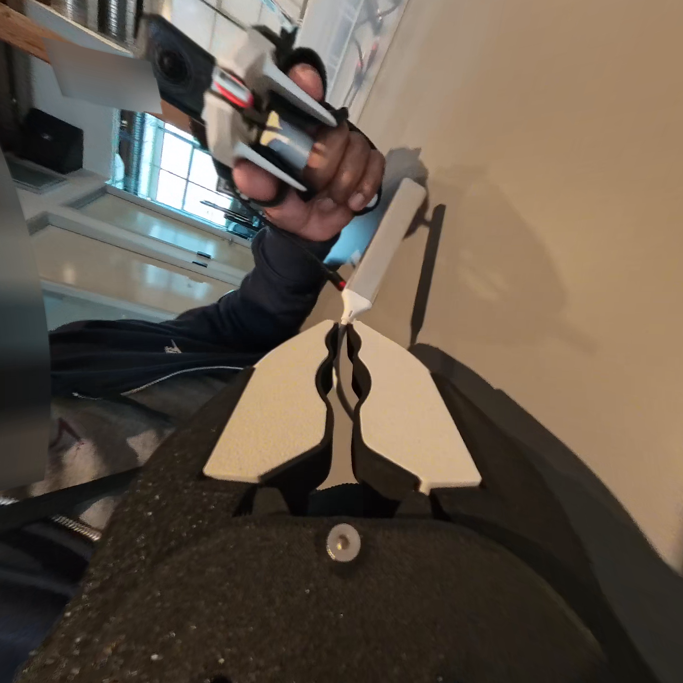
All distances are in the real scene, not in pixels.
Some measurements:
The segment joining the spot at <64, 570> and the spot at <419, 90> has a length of 44.5 cm.
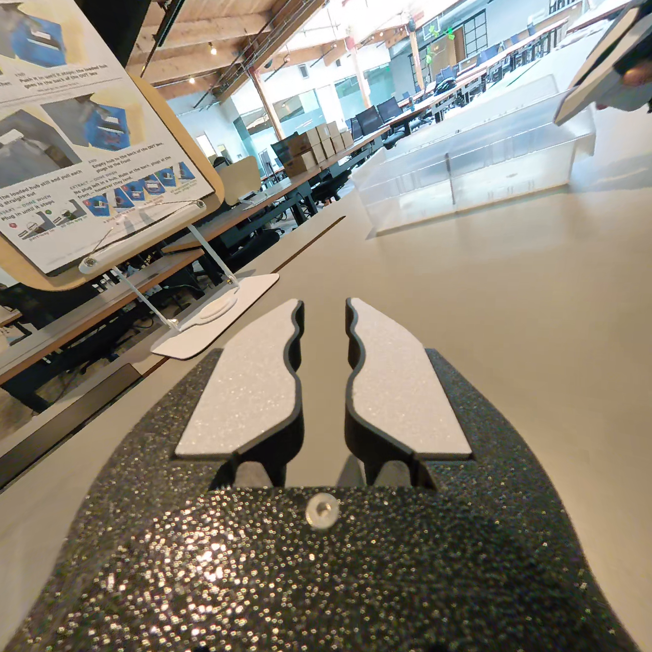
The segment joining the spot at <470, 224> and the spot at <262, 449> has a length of 40.7 cm.
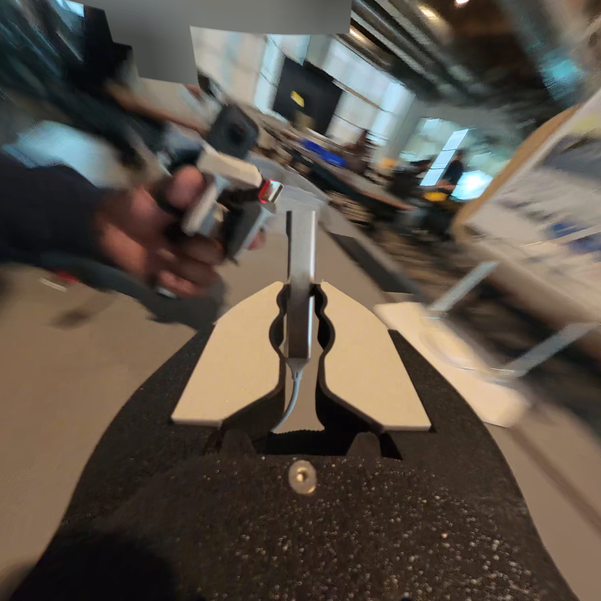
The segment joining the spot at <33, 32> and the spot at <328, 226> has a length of 395.4 cm.
